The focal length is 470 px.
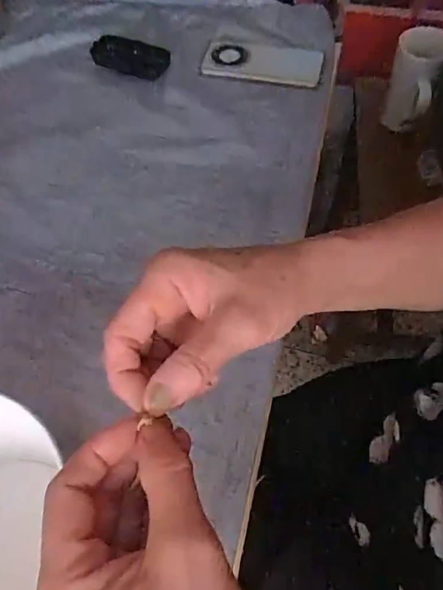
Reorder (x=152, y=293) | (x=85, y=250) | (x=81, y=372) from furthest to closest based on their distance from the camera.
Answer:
(x=85, y=250), (x=81, y=372), (x=152, y=293)

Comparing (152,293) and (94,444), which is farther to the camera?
(152,293)

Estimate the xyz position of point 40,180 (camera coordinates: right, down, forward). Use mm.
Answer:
(-210, -133, 530)

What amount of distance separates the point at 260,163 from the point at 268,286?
34.2 cm

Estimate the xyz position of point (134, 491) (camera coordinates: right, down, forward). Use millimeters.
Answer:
(-43, 97, 231)

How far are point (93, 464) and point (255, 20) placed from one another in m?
0.642

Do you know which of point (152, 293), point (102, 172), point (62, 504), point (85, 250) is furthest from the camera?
point (102, 172)

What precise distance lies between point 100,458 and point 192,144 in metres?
0.430

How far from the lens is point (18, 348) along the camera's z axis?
0.425 metres

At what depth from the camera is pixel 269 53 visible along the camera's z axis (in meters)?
0.639

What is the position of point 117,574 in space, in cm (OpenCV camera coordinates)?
(-4.1, 11.1, 18.5)

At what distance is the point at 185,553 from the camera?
18.6 centimetres

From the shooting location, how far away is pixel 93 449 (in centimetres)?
21.8

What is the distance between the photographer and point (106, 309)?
1.470ft

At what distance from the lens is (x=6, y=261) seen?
469 millimetres

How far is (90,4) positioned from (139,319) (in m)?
0.642

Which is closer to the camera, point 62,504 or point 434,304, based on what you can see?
point 62,504

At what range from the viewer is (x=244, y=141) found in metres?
0.564

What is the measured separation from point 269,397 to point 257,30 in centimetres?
52.0

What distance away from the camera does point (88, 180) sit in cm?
53.2

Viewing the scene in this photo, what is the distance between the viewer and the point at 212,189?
0.528 m

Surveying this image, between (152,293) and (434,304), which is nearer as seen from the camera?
(152,293)

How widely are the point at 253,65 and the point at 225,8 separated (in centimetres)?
11.7
